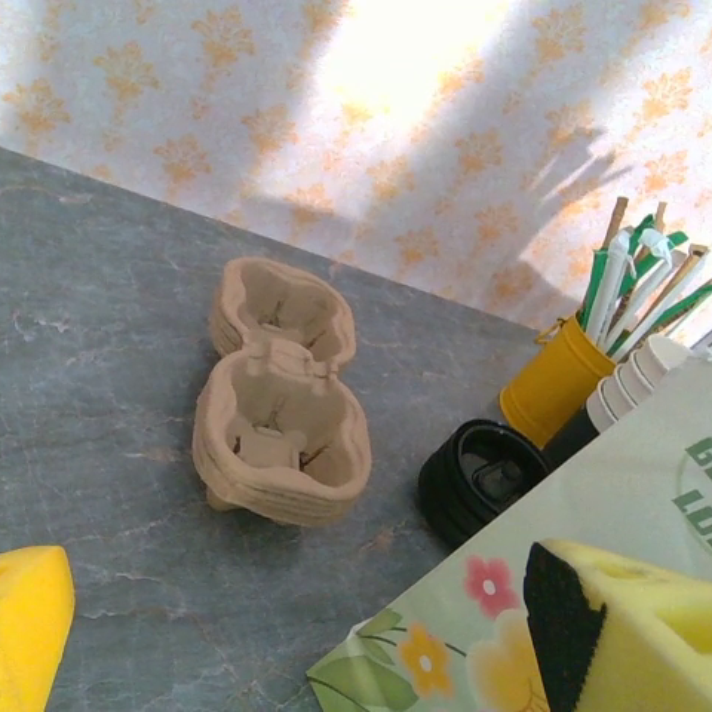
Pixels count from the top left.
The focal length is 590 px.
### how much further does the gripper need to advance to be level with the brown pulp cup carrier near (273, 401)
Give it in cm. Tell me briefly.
Around 26.7 cm to go.

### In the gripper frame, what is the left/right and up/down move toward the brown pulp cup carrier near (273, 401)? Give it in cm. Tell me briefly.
It's 1.5 cm left and 12.3 cm down.

